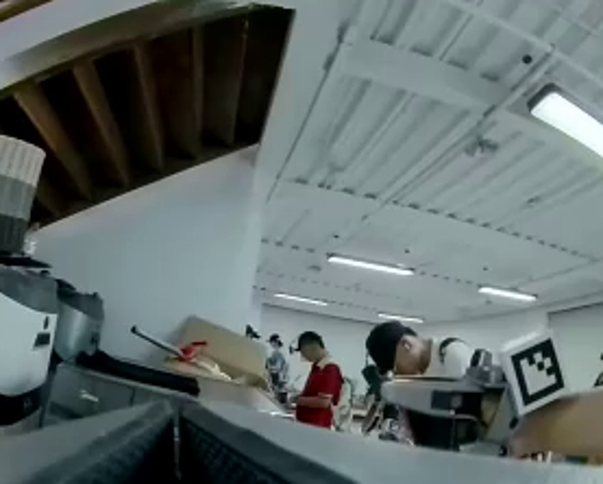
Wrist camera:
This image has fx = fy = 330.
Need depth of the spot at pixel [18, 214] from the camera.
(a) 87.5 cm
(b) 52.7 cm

(a) 87.5 cm

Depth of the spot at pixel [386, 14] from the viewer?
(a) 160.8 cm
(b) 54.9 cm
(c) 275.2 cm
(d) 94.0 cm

(a) 160.8 cm

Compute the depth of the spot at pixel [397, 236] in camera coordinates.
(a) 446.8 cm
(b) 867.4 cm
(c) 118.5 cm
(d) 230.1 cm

(a) 446.8 cm

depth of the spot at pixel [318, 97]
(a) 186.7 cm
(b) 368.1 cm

(a) 186.7 cm

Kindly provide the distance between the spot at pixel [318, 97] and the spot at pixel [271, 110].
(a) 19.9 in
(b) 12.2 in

(b) 12.2 in

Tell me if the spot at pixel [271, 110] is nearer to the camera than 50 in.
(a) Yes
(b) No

(b) No

